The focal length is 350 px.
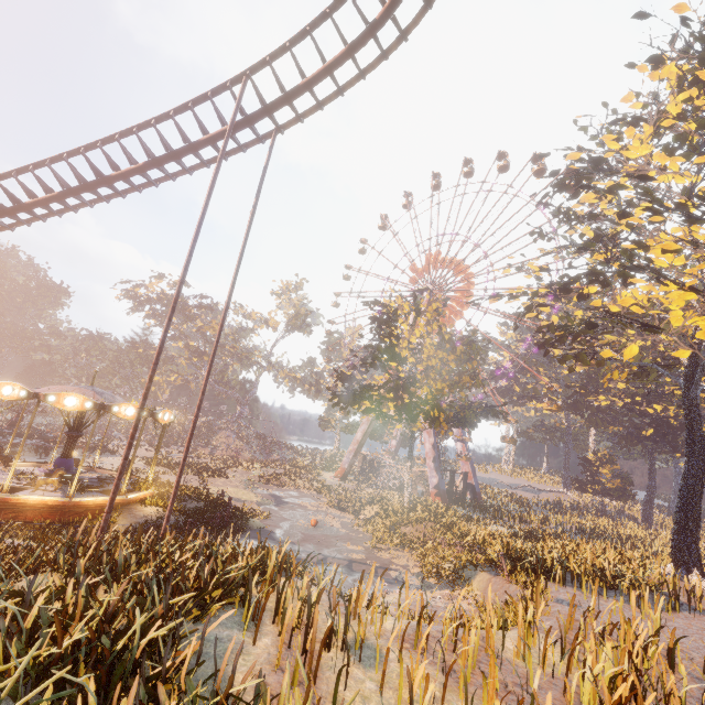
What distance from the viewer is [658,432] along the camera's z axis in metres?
40.4

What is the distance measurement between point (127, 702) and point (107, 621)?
2509 mm

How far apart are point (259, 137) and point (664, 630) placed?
74.1 feet

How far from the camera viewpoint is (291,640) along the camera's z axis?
6.76 meters

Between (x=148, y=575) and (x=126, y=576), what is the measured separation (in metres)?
0.89

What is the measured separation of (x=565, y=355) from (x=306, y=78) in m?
27.6

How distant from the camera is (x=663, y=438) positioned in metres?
40.5

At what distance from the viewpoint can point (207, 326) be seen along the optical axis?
5844cm

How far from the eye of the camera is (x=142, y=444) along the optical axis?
48.4 meters

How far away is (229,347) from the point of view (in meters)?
63.3

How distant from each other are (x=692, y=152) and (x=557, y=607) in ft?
80.6

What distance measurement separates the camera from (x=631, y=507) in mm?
57062

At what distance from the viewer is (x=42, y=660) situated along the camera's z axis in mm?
4742

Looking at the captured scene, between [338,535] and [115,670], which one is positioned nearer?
[115,670]

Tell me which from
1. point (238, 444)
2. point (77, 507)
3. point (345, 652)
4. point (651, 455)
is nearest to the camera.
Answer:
point (345, 652)

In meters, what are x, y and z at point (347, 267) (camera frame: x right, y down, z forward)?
(-0.94, -16.17, 66.75)

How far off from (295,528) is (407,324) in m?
17.8

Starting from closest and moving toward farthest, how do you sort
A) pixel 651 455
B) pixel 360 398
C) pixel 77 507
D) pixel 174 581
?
1. pixel 174 581
2. pixel 77 507
3. pixel 360 398
4. pixel 651 455

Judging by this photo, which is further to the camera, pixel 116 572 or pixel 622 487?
pixel 622 487

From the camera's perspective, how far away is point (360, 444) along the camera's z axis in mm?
46500

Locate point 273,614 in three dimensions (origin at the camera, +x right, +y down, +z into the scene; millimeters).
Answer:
(-1764, 5859, 7895)

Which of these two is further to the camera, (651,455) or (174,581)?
(651,455)

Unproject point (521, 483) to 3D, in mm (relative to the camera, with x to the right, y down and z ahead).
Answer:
(32349, 24973, 67438)
